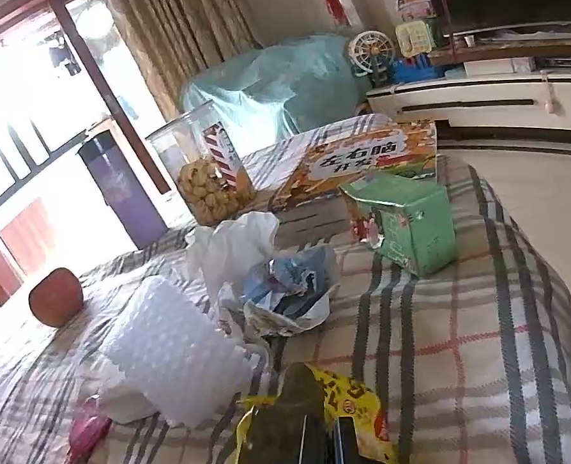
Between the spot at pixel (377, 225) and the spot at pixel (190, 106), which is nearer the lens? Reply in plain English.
The closer one is the spot at pixel (377, 225).
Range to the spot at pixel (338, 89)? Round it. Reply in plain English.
1.9 meters, roughly.
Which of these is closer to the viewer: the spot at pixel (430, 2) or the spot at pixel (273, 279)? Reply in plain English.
The closer one is the spot at pixel (273, 279).
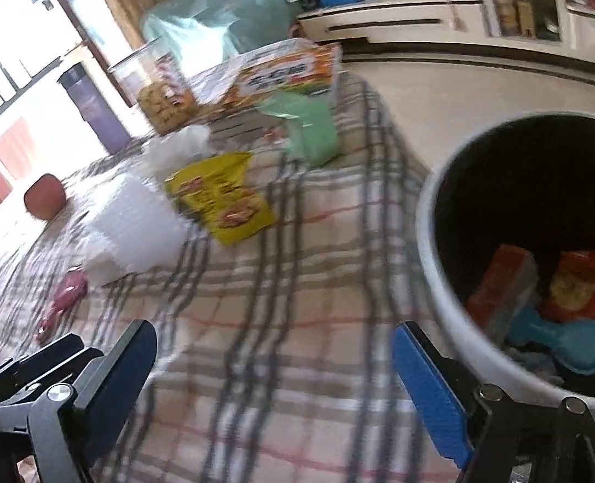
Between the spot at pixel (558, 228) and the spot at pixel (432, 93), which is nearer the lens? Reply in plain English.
The closer one is the spot at pixel (558, 228).
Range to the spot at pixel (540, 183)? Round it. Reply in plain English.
0.2 meters, roughly.
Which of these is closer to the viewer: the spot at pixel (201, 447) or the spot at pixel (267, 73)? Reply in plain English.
The closer one is the spot at pixel (201, 447).
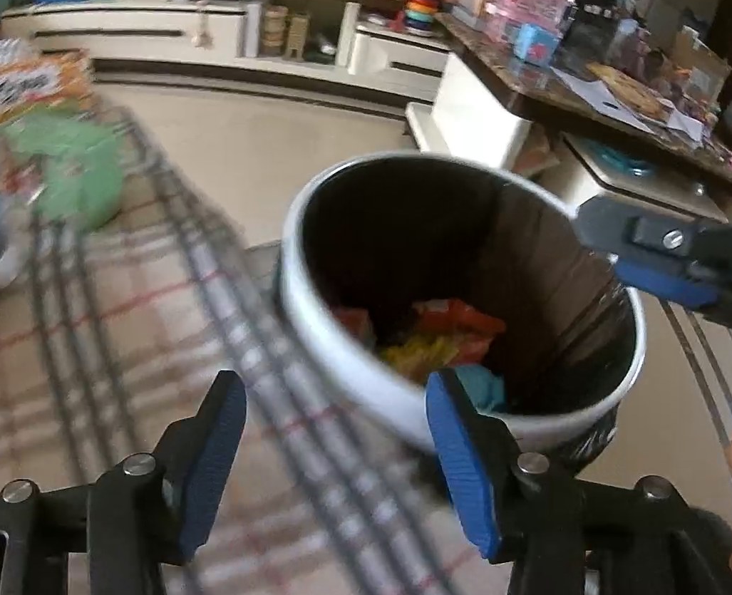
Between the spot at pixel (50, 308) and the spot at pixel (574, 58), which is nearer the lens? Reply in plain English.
The closer one is the spot at pixel (50, 308).
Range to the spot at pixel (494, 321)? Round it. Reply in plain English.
0.3 meters, roughly.
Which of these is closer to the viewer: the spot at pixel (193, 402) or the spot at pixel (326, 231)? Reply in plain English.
The closer one is the spot at pixel (193, 402).
